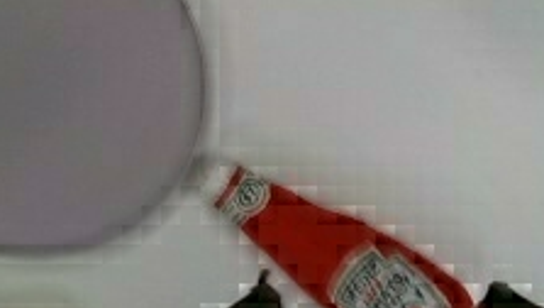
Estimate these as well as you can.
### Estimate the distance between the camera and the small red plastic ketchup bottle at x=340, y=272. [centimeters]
50.8

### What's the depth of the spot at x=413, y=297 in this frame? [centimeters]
50.0

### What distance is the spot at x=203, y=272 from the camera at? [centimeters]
53.1

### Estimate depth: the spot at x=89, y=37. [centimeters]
50.3

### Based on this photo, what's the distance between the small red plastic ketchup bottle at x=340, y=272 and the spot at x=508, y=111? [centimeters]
16.9

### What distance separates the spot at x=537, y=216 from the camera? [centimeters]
53.9

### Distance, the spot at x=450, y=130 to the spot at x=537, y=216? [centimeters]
8.6

